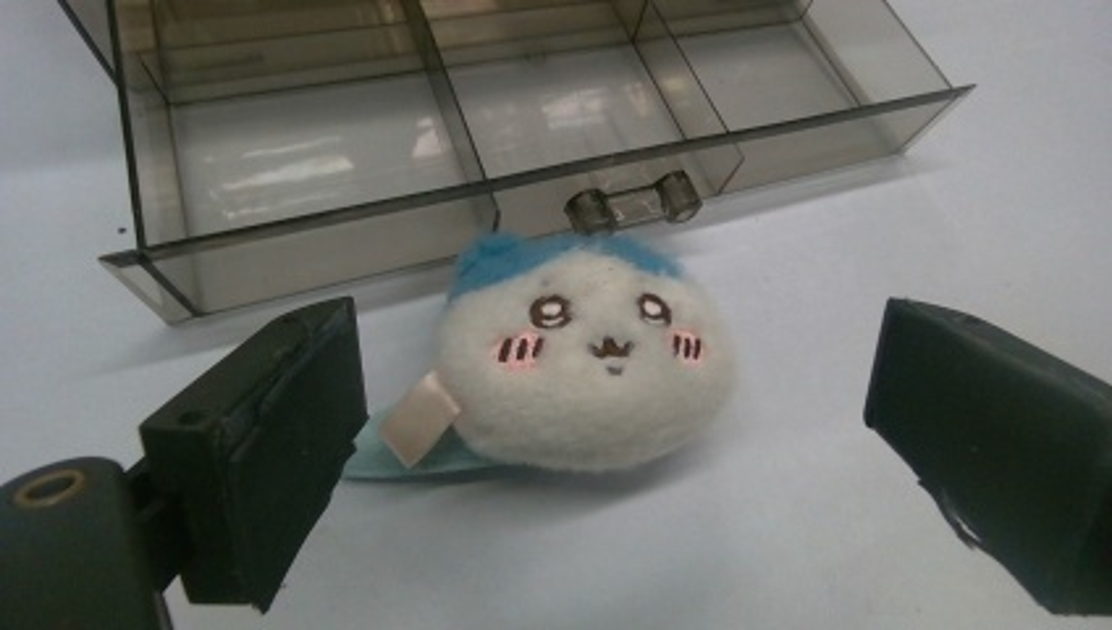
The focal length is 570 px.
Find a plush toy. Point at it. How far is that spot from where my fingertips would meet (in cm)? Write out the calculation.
Where the fingertips would meet: pixel (606, 325), depth: about 11.2 cm
Plush toy: pixel (578, 381), depth: about 10.7 cm
Ahead = object depth - fingertip depth = 10.7 - 11.2 = -0.5 cm
Right of the fingertips: about -0.6 cm
Down from the fingertips: about 1.0 cm
Total distance = sqrt(ahead^2 + right^2 + down^2) = sqrt((-0.5)^2 + (-0.6)^2 + 1.0^2) = 1.3 cm
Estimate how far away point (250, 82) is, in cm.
16.5
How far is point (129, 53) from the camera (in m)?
0.134
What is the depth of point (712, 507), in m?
0.132
